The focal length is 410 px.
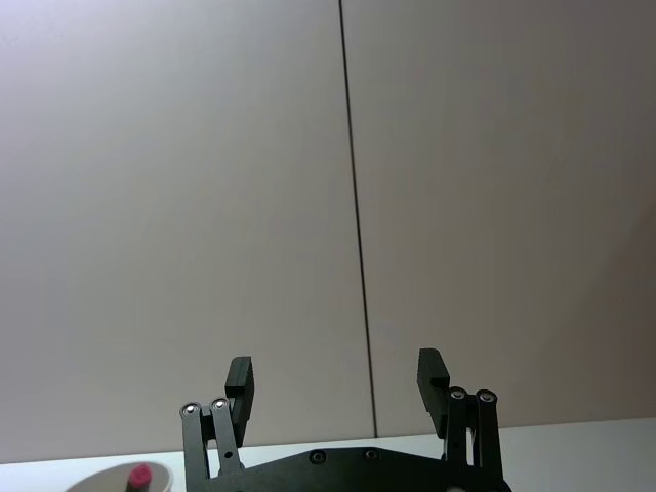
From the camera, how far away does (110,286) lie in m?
0.557

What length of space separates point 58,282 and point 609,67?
0.764 metres

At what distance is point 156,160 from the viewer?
1.754 feet

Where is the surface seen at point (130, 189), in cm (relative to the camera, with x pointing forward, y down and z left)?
(54.0, -7.7, 26.2)

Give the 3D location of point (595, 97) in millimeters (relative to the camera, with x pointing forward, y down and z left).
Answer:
(487, -181, -328)

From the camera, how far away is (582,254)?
1.685 feet

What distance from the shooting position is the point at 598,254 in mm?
512

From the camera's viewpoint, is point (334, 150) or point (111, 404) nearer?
point (334, 150)

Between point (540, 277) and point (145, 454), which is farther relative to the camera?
point (145, 454)

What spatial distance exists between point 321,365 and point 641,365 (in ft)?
1.382

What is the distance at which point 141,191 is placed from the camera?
0.540 metres

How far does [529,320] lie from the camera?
52.9 cm

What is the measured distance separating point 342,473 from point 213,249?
466 mm

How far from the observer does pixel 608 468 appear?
1.493ft

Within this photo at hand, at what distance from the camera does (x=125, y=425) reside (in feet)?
1.901

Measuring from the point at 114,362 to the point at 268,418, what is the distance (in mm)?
232

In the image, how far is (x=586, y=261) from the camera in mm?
514

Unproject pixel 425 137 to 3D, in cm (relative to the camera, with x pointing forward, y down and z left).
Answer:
(51.2, -13.8, -12.7)

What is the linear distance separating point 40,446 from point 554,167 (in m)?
0.810

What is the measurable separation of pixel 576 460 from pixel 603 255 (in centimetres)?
25.1

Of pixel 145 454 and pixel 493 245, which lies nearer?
pixel 493 245
